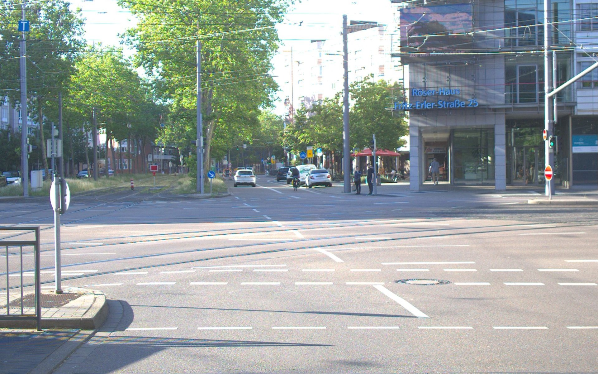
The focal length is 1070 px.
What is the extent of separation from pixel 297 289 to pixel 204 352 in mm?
4743

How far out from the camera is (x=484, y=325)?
1039 cm

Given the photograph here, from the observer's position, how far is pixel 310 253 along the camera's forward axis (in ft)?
64.1

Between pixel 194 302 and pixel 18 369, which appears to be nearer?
pixel 18 369

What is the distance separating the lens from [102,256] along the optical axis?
19.5m

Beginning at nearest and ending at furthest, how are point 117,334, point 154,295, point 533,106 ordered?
point 117,334 < point 154,295 < point 533,106

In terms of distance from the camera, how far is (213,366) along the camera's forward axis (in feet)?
27.4

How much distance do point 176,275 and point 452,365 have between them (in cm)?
789

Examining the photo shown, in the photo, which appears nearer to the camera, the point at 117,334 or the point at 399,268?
the point at 117,334

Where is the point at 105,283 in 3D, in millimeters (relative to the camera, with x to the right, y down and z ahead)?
(-2654, 1380, 14788)

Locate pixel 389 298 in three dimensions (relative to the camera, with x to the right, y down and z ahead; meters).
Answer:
(1.10, 1.37, 12.77)

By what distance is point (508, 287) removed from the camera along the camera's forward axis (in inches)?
548

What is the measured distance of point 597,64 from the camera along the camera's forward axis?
197 ft

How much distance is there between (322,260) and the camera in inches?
704

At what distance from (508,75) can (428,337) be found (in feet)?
179

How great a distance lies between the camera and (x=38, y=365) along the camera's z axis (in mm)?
8315

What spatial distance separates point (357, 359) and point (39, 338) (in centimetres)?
300

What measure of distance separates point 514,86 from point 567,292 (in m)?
50.6

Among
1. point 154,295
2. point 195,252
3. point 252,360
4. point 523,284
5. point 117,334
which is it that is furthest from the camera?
point 195,252

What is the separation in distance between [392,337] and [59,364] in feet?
10.2

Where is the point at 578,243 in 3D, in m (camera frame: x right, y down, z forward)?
(5.51, 1.17, 20.87)

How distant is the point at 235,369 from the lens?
8.20m

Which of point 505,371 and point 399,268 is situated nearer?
point 505,371
